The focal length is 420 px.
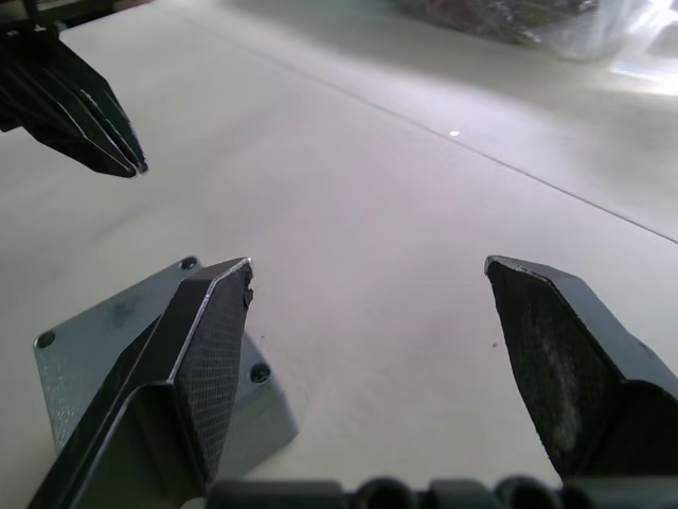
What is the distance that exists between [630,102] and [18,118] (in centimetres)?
39.4

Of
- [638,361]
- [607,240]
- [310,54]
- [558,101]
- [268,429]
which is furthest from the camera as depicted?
[310,54]

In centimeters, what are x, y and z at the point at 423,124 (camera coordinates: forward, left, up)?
(33.5, -6.9, 10.4)

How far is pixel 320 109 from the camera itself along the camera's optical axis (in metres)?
0.374

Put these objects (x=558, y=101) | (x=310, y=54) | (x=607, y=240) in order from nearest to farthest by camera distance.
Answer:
(x=607, y=240) < (x=558, y=101) < (x=310, y=54)

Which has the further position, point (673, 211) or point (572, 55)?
point (572, 55)

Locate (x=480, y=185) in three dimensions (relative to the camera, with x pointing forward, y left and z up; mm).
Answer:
(278, -96, 45)

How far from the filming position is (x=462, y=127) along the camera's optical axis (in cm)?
32.6

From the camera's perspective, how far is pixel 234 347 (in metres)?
0.085

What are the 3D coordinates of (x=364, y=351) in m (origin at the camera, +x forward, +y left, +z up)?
(0.203, -0.013, -0.048)

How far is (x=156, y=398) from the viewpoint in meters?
0.059

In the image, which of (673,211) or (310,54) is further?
(310,54)

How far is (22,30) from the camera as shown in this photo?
15.8cm

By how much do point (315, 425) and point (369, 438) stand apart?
0.025 m

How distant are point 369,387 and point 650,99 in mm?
323

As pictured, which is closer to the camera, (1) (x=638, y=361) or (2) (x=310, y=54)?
(1) (x=638, y=361)

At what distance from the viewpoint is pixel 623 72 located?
0.349 metres

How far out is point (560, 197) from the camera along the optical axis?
0.259 meters

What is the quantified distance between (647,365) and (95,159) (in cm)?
16.2

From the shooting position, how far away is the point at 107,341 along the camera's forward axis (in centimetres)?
15.8

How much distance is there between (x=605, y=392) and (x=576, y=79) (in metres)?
0.376

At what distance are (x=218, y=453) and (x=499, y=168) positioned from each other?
270 millimetres

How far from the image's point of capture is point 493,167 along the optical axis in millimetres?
289
